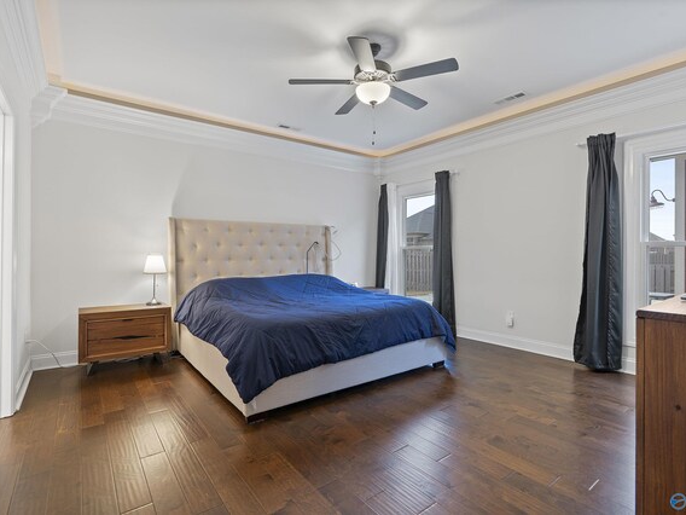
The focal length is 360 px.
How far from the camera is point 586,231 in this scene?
3447 mm

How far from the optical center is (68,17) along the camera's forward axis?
2.36 m

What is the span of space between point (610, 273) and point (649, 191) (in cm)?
82

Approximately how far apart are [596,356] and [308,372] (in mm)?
2664

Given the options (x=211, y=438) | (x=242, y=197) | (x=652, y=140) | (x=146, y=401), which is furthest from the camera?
(x=242, y=197)

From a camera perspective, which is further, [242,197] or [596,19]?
[242,197]

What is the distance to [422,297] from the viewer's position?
212 inches

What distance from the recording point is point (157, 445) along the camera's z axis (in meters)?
2.05

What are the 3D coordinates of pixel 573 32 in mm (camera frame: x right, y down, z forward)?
(1592, -1558, 2494)

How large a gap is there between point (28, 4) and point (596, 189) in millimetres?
4482

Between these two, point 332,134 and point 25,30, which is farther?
point 332,134

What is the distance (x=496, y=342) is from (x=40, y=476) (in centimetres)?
414

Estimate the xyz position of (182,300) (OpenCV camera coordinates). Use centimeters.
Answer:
(-168, 45, 381)

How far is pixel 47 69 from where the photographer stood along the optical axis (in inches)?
120

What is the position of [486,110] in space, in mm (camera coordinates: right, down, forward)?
(1551, -1590, 3911)

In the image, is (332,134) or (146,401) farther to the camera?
(332,134)

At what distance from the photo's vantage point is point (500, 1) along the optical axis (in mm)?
2208

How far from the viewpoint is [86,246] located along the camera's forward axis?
11.7 ft

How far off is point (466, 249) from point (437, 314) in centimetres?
156

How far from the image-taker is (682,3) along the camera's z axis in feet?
7.26

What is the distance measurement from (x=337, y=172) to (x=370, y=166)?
0.64 m

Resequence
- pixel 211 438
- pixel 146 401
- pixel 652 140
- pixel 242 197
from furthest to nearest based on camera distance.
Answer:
pixel 242 197 → pixel 652 140 → pixel 146 401 → pixel 211 438

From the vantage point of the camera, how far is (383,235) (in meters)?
5.61
